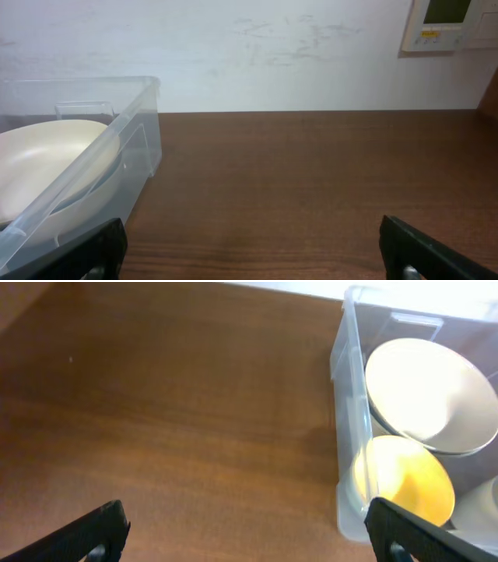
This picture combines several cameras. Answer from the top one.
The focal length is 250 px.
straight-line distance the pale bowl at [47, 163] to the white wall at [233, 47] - 40.9 centimetres
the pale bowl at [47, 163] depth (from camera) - 38.1 centimetres
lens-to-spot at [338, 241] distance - 29.2 centimetres
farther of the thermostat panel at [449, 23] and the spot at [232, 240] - The thermostat panel at [449, 23]
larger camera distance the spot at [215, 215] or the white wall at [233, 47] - The white wall at [233, 47]
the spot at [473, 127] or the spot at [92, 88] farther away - The spot at [473, 127]
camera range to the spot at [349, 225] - 31.2 centimetres
